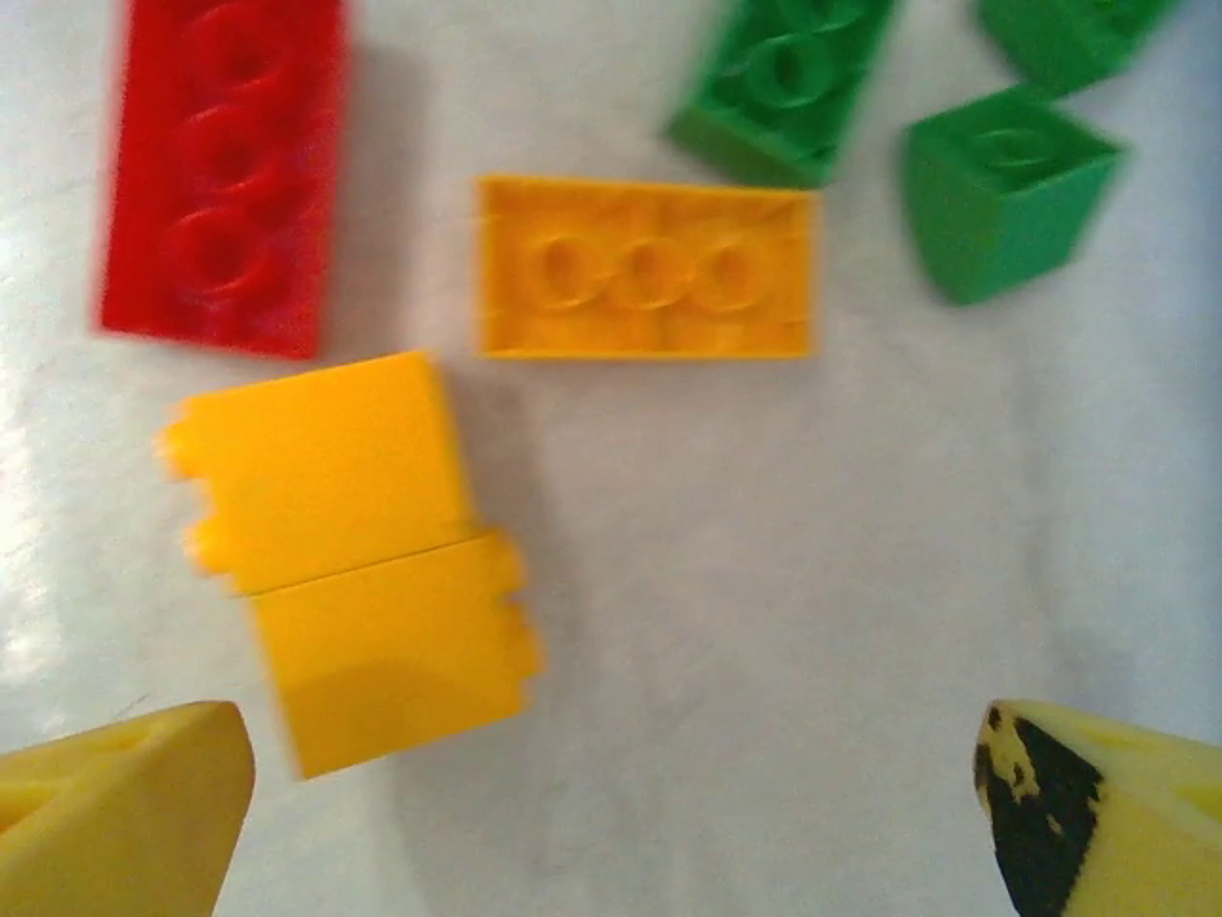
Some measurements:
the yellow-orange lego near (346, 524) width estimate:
0.038 metres
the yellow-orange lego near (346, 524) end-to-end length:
0.062 metres
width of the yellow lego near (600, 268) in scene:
0.031 metres
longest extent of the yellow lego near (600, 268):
0.064 metres
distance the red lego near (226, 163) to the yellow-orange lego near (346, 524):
0.060 metres
